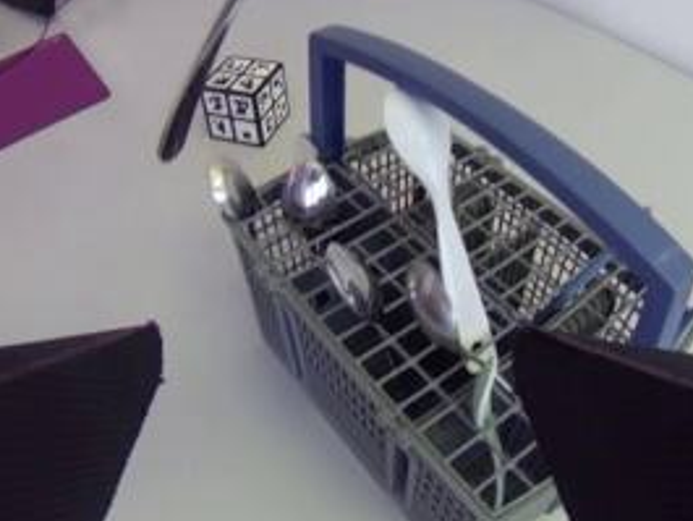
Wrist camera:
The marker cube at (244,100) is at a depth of five hundred fifteen millimetres.
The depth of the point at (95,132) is five hundred eighty-seven millimetres.
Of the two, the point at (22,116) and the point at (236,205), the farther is the point at (22,116).
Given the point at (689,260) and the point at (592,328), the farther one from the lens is the point at (592,328).
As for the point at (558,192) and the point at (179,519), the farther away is the point at (179,519).
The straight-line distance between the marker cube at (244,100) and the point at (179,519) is three hundred fifty-six millimetres.
